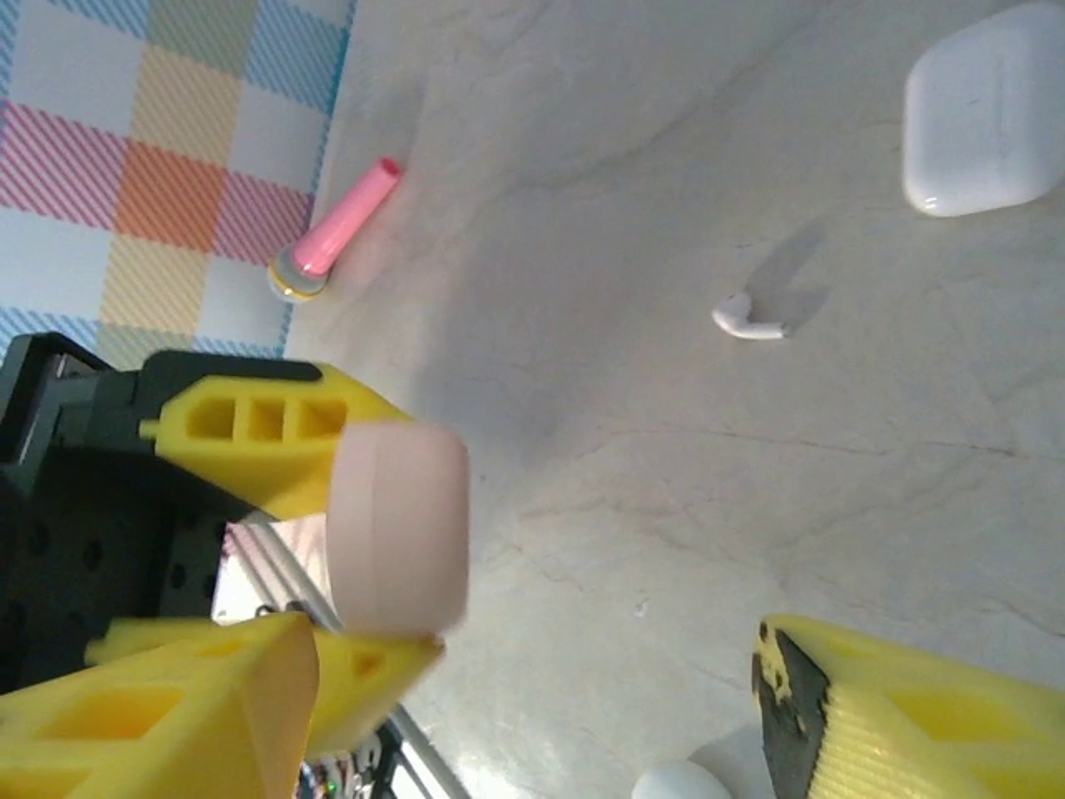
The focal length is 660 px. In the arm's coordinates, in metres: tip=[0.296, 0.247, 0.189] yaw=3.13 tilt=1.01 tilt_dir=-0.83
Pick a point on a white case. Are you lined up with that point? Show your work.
White case: pixel (985, 107)
Going straight down, the gripper lands at: (944, 583)
Gap right in the picture ≈ 0.036 m
Gap up in the picture ≈ 0.140 m
Picture right, in the arm's axes = (cos(yaw), sin(yaw)) = (cos(3.13), sin(3.13)) = (-1.000, 0.012)
Picture up, in the arm's axes = (-sin(yaw), cos(yaw)) = (-0.012, -1.000)
Move = gap right · picture right + gap up · picture up = 0.036 · (-1.000, 0.012) + 0.140 · (-0.012, -1.000) = (-0.038, -0.140) m
Goal = tip + move = (0.296, 0.247) + (-0.038, -0.140) = (0.258, 0.107) m
Distance to move = √((-0.038)² + (-0.140)²) = 0.145 m
Lined up (within 0.02 m)? 0.145 ≥ 0.02, so no
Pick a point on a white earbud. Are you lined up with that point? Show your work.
White earbud: pixel (736, 322)
Going straight down, the gripper lands at: (944, 583)
Gap right in the picture ≈ -0.060 m
Gap up in the picture ≈ 0.102 m
Picture right, in the arm's axes = (cos(yaw), sin(yaw)) = (cos(3.13), sin(3.13)) = (-1.000, 0.012)
Picture up, in the arm's axes = (-sin(yaw), cos(yaw)) = (-0.012, -1.000)
Move = gap right · picture right + gap up · picture up = -0.060 · (-1.000, 0.012) + 0.102 · (-0.012, -1.000) = (0.059, -0.103) m
Goal = tip + move = (0.296, 0.247) + (0.059, -0.103) = (0.355, 0.144) m
Distance to move = √(0.059² + (-0.103)²) = 0.119 m
Lined up (within 0.02 m)? 0.119 ≥ 0.02, so no
